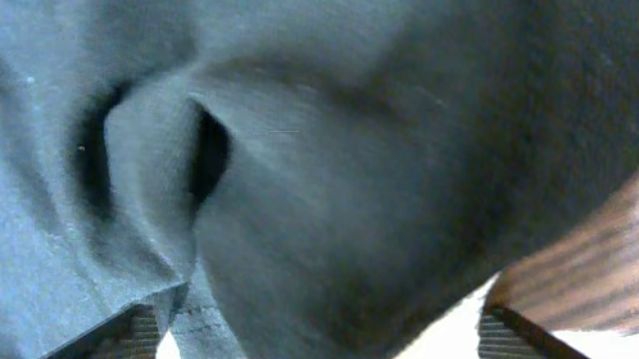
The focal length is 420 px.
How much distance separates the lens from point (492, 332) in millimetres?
88

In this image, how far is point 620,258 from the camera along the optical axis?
82mm

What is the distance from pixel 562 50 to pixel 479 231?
0.109ft

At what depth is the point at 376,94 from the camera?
7.9 centimetres

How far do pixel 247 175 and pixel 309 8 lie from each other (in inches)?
1.39

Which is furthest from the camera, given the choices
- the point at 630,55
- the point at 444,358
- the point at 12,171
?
the point at 12,171

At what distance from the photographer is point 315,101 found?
0.079m

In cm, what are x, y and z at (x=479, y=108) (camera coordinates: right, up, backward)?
(2.8, 1.2, -7.2)

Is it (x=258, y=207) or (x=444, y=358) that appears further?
(x=444, y=358)

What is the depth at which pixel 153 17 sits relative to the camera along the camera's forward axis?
0.094 meters

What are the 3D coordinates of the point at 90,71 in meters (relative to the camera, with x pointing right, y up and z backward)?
(-0.058, 0.027, -0.104)

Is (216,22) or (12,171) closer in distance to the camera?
(216,22)

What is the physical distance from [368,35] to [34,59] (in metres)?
0.096

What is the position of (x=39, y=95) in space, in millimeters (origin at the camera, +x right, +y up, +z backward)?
(-80, 24, -117)

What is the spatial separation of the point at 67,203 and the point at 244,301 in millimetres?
69

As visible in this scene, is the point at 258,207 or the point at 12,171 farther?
the point at 12,171

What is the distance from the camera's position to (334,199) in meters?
0.079

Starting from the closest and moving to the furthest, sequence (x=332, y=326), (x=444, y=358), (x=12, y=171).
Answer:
(x=332, y=326) < (x=444, y=358) < (x=12, y=171)

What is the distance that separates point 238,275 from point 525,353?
0.185 feet

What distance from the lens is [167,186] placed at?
0.323 ft

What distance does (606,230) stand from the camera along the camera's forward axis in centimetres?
8.0

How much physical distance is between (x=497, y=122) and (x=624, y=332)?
2.24 inches

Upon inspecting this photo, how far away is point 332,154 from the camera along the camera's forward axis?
0.257 ft
